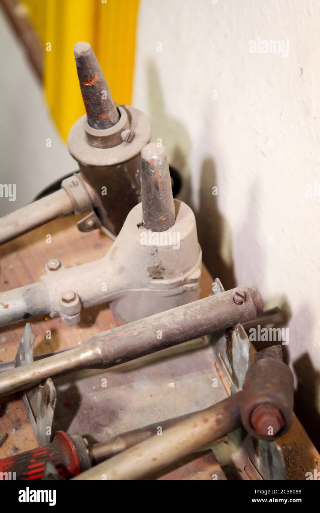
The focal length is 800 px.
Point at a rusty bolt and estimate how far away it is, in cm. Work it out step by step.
Position in the image: (267, 420)
Endpoints: (252, 412), (282, 428)
Apparent span = √((282 − 252)² + (428 − 412)²) = 34 px
Actual span ≈ 2.3 cm
Depth = focal length × actual span / apparent span = 800 × 2.3 / 34 = 54.1 cm
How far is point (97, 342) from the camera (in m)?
0.589
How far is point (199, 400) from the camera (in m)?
0.641
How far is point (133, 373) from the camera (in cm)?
65.7
